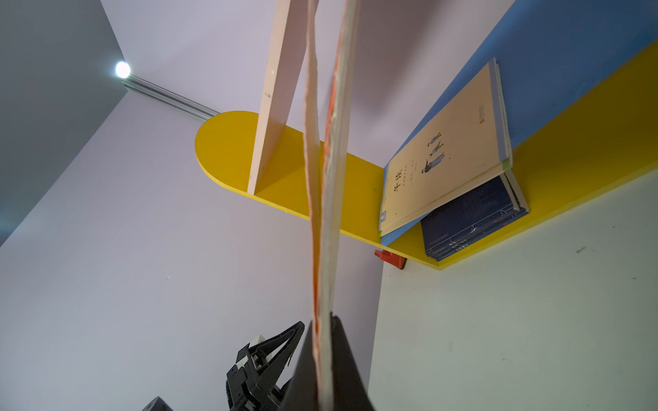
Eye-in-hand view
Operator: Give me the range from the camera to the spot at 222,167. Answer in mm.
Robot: 412mm
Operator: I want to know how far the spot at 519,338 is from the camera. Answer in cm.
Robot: 29.7cm
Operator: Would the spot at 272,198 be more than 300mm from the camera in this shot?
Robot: yes
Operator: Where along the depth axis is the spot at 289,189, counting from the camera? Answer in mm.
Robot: 434mm
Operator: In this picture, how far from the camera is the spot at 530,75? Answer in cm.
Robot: 23.8cm
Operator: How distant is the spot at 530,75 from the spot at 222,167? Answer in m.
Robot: 0.436m
